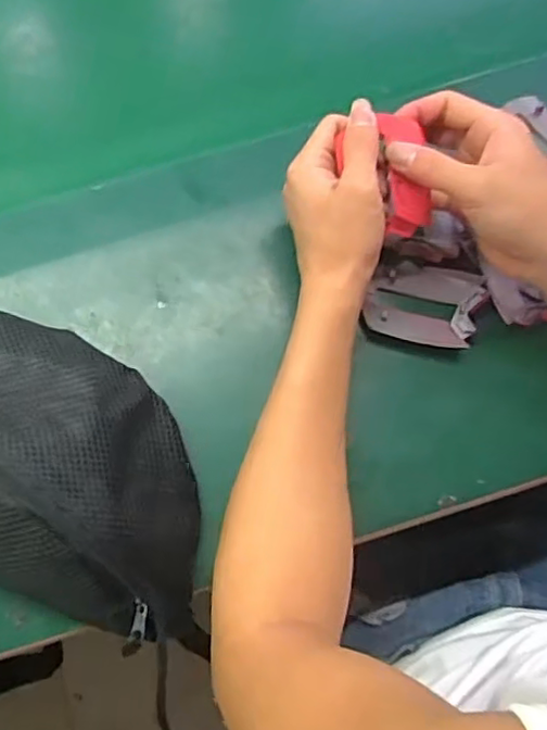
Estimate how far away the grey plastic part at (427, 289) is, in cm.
47.4
